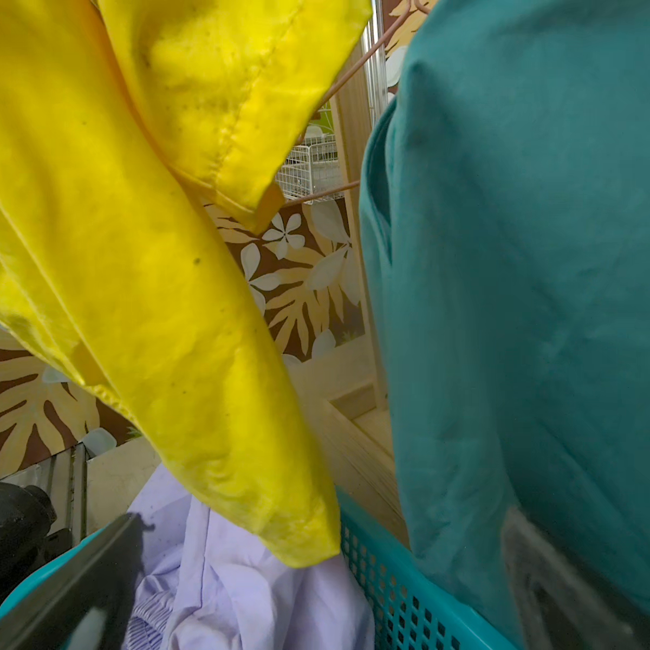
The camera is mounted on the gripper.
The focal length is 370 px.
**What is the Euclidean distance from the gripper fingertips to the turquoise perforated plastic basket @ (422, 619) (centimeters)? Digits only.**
22

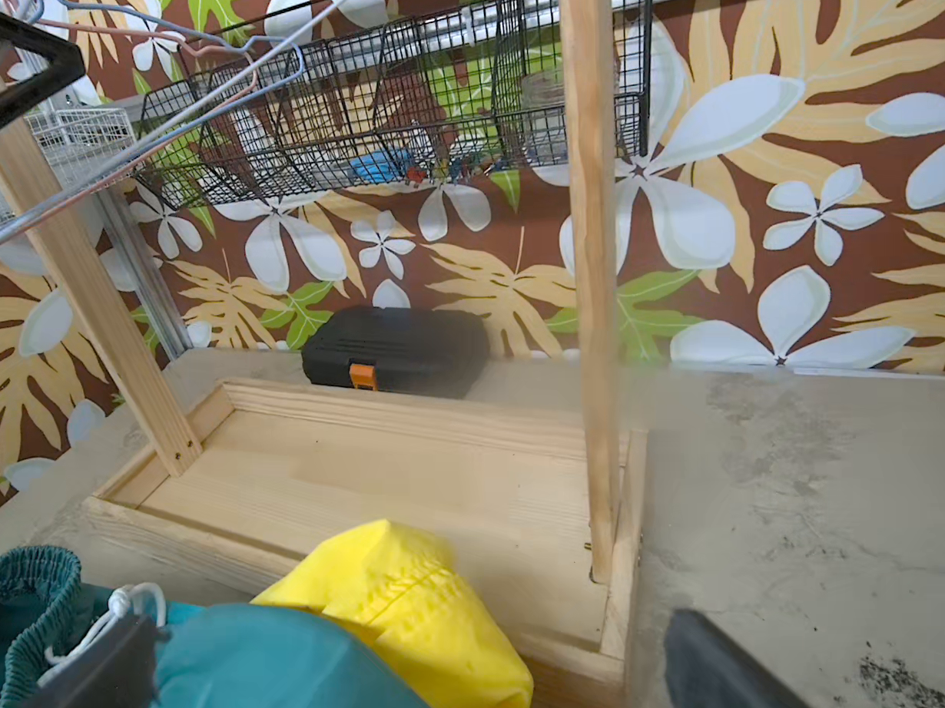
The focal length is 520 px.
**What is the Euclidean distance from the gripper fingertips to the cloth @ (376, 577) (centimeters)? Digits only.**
21

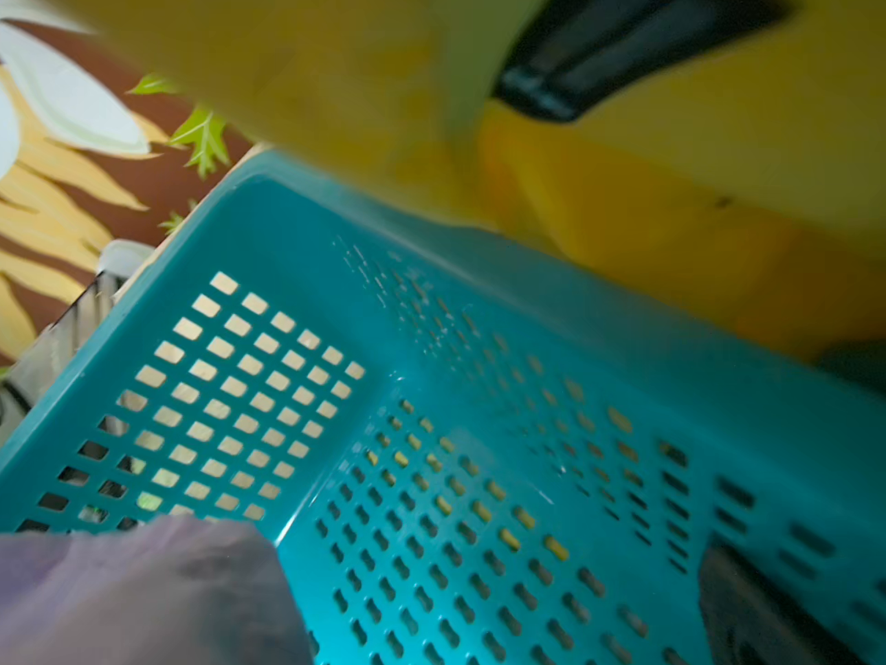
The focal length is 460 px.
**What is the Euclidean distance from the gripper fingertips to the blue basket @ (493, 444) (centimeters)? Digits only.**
9

